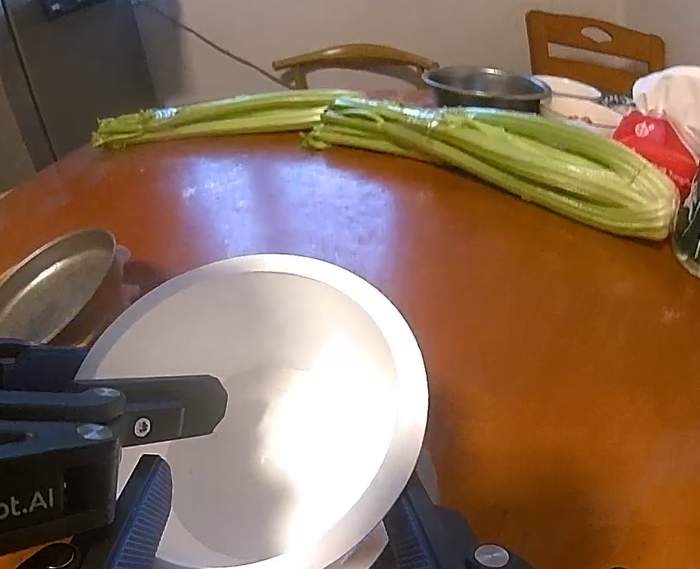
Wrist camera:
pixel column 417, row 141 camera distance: 46.0 cm
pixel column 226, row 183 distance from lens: 47.5 cm
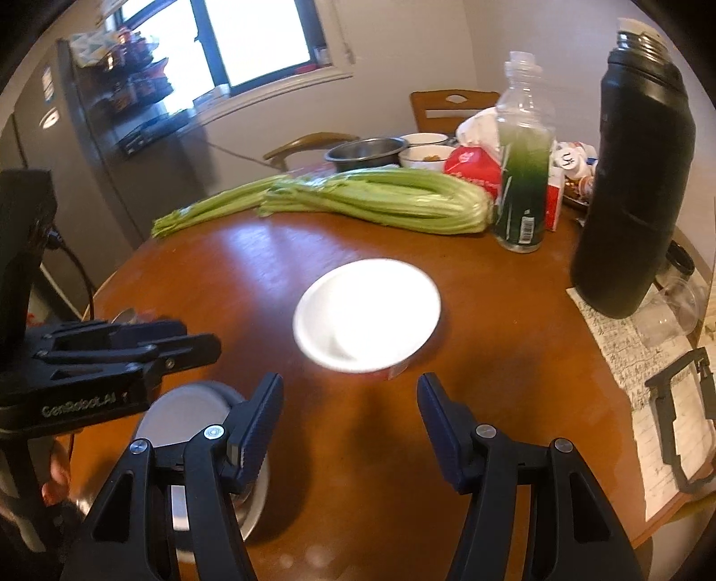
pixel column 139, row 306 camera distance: 38.1 cm
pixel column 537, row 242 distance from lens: 27.0 cm
